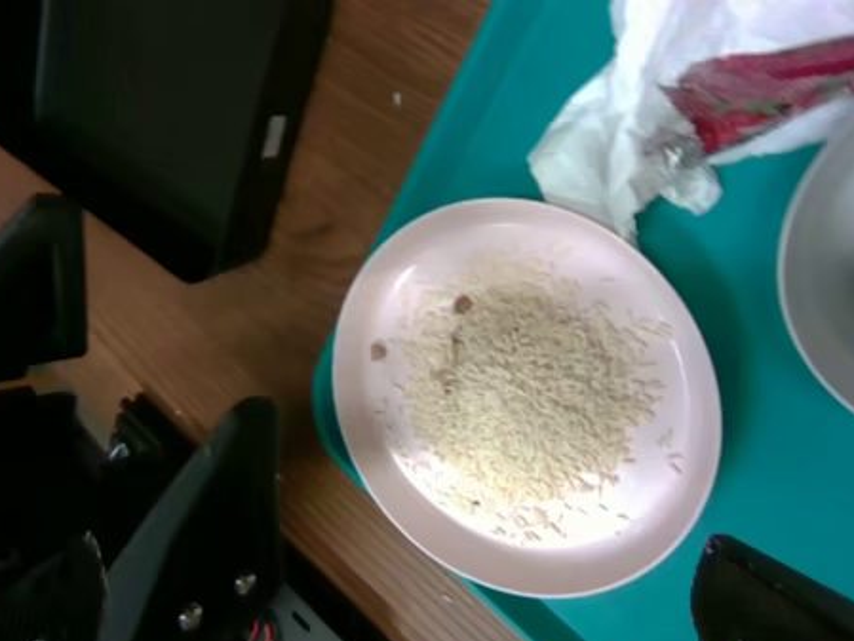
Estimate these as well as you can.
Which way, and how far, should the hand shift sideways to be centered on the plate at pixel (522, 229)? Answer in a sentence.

The lateral move that lines the hand up with the plate at pixel (522, 229) is 54 millimetres to the right.

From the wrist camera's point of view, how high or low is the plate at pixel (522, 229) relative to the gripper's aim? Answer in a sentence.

The gripper's vertical error to the plate at pixel (522, 229), expressed in its own frame, is 2 millimetres up.

